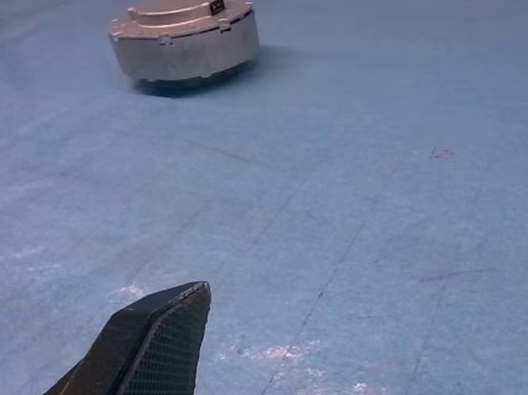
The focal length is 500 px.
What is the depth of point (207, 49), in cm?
31.9
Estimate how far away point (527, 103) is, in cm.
28.6
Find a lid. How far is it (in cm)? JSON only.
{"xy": [182, 11], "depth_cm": 31.3}
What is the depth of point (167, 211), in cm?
22.6
